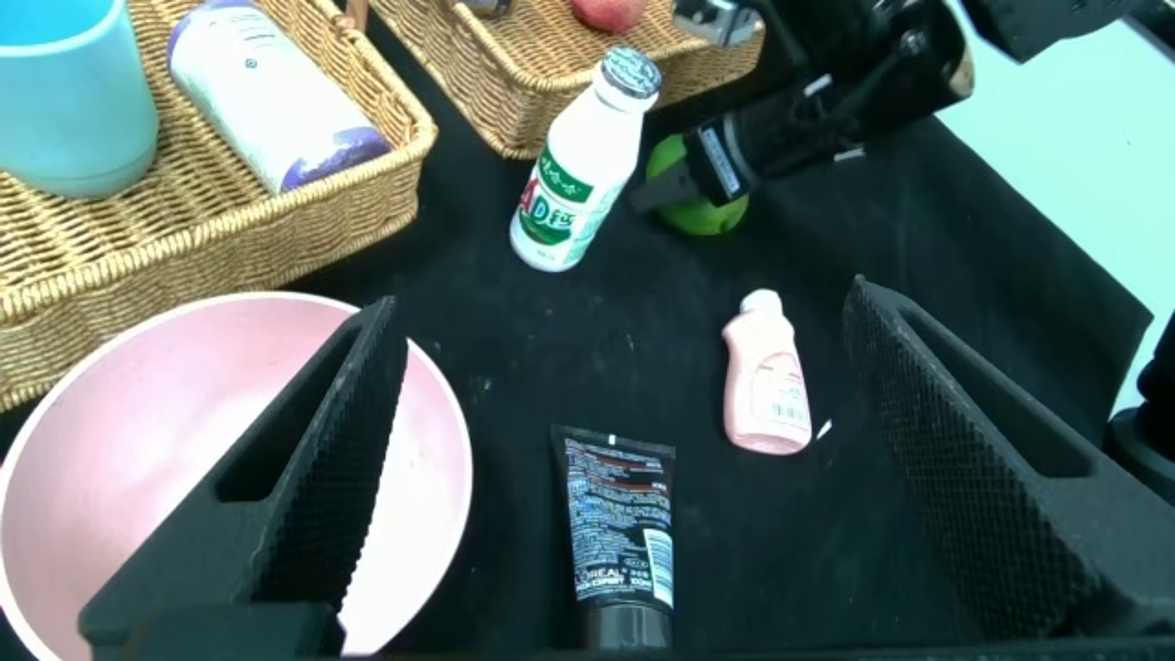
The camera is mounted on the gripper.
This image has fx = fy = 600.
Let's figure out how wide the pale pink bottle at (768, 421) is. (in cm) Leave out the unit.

4.8

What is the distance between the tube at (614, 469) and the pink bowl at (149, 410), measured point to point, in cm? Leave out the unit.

21.3

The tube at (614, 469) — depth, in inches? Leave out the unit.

12.6

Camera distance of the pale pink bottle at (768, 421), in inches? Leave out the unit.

13.9

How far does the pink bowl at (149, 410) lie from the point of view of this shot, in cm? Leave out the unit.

23.5

